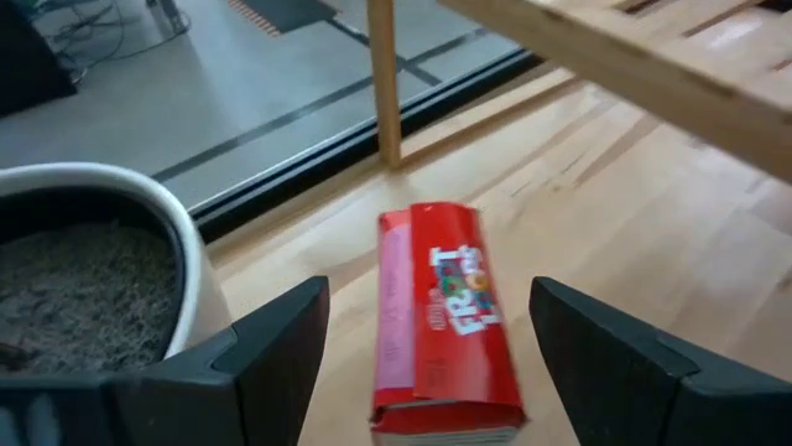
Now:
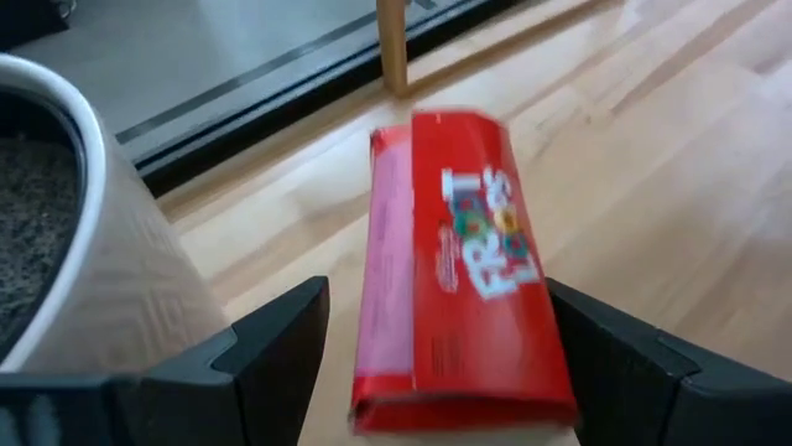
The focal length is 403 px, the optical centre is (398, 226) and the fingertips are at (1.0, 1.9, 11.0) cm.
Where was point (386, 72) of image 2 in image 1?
[382, 148]
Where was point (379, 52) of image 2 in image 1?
[376, 132]
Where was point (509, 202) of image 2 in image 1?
[479, 269]
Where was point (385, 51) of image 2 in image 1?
[382, 132]
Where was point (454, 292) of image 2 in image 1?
[441, 332]
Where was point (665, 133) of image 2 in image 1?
[622, 199]
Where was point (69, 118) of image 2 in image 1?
[163, 211]
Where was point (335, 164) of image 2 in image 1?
[339, 228]
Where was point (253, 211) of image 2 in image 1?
[267, 270]
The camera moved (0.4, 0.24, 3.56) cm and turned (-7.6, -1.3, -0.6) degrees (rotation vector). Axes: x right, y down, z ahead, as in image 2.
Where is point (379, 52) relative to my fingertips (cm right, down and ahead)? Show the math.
In image 1: (376, 132)
Lens distortion: small, but the shift is too small to rely on once the turn is undone
Estimated depth ≈ 29.8 cm
Right of the camera = (x − centre x) × depth / focal length = (379 − 398) × 29.8 / 403 = -1.4 cm
Down from the camera = (y − centre y) × depth / focal length = (52 − 226) × 29.8 / 403 = -12.9 cm
Offset = (right, down, depth) − fingertips = (-1.4, -12.9, 29.8) − (1.0, 1.9, 11.0) = (-2.4, -14.8, 18.8) cm
Between the fingers? no
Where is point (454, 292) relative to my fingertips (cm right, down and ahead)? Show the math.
In image 1: (441, 332)
Lens distortion: small, but the shift is too small to rely on once the turn is undone
Estimated depth ≈ 7.7 cm
Right of the camera = (x − centre x) × depth / focal length = (454 − 398) × 7.7 / 403 = 1.1 cm
Down from the camera = (y − centre y) × depth / focal length = (292 − 226) × 7.7 / 403 = 1.3 cm
Offset = (right, down, depth) − fingertips = (1.1, 1.3, 7.7) − (1.0, 1.9, 11.0) = (0.1, -0.6, -3.3) cm
Between the fingers? maybe
